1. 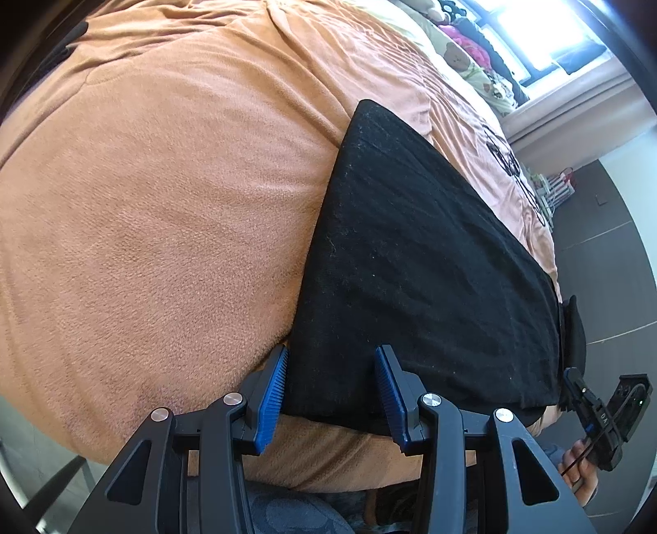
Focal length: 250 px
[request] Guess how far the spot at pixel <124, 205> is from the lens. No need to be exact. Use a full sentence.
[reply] Measured from the camera, the spot at pixel <124, 205> is 4 in away.
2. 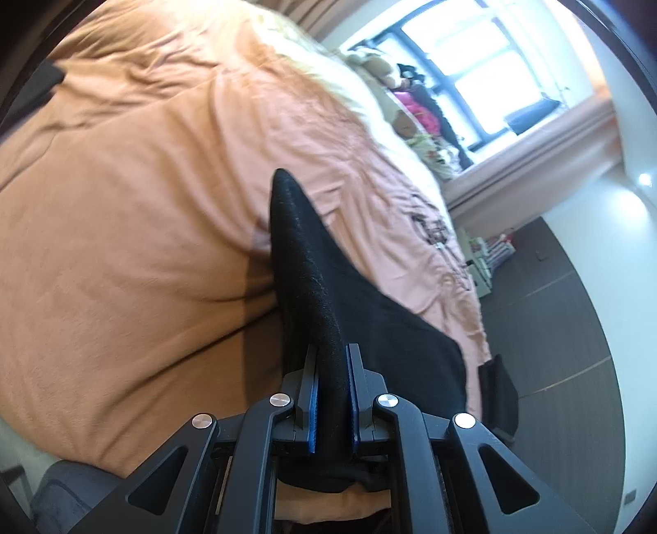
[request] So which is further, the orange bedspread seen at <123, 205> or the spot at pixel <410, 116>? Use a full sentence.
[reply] Looking at the orange bedspread seen at <123, 205> and the spot at pixel <410, 116>, the one further back is the spot at pixel <410, 116>.
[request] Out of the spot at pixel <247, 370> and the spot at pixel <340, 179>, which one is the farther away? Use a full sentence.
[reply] Depth comparison of the spot at pixel <247, 370> and the spot at pixel <340, 179>: the farther is the spot at pixel <340, 179>.
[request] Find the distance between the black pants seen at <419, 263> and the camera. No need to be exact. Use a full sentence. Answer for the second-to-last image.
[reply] The black pants seen at <419, 263> sit 6 in from the camera.
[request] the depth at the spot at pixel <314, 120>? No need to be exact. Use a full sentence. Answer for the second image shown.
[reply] The camera's distance to the spot at pixel <314, 120> comes out to 22 in.
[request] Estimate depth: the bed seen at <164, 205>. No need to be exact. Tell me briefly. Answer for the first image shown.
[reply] The bed seen at <164, 205> sits 4 in from the camera.
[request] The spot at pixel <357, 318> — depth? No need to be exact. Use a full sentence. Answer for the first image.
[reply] The camera sees the spot at pixel <357, 318> at a depth of 5 in.
